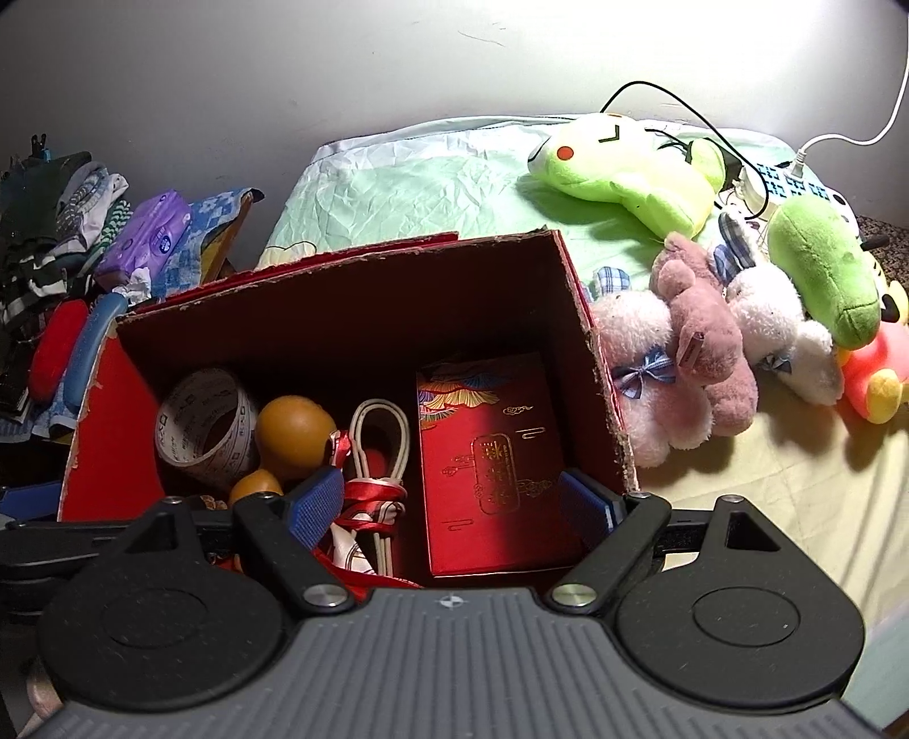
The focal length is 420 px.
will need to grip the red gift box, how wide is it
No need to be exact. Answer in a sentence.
For the red gift box, the width is 79 millimetres.
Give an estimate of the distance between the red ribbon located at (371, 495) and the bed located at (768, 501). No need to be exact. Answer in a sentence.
The estimated distance from the bed to the red ribbon is 270 millimetres.
